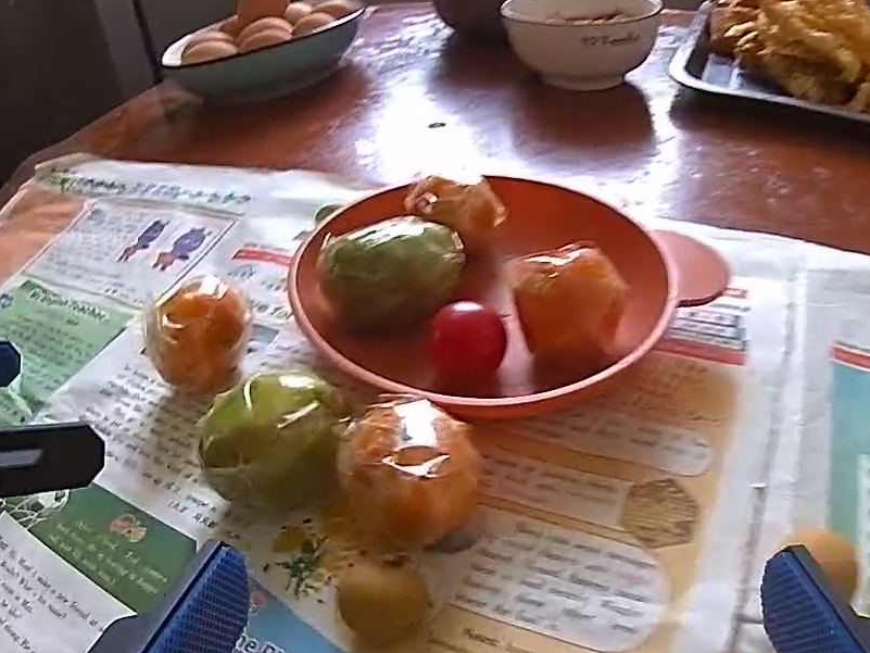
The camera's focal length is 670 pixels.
Would the wrapped green fruit go between two walls 0.99 in apart? No
What width must the gripper clear to close on the cherry tomato? About 1.1 in
I want to know how far the cherry tomato at [467, 338] is from the wrapped green fruit at [393, 274]. About 1.5 in
Please tell me the depth of the wrapped green fruit as seen from the camera. About 9.4 in
